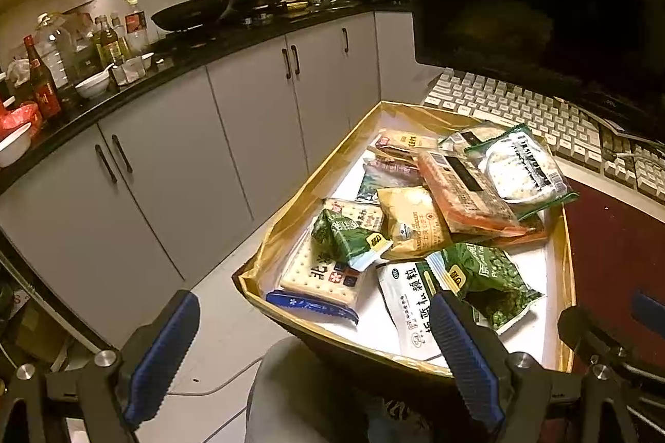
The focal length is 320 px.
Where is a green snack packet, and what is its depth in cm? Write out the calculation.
Location: (352, 244)
Edge pixels: (313, 226), (380, 257)
Size in the image = √((380 − 313)² + (257 − 226)²) = 74 px
Physical size ≈ 5.1 cm
Distance = focal length × physical size / size in the image = 320 × 5.1 / 74 = 22.1 cm
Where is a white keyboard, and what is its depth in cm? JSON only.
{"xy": [580, 144], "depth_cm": 30.3}
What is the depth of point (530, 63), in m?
0.364
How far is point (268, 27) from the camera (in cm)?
98.1
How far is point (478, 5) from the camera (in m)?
0.356
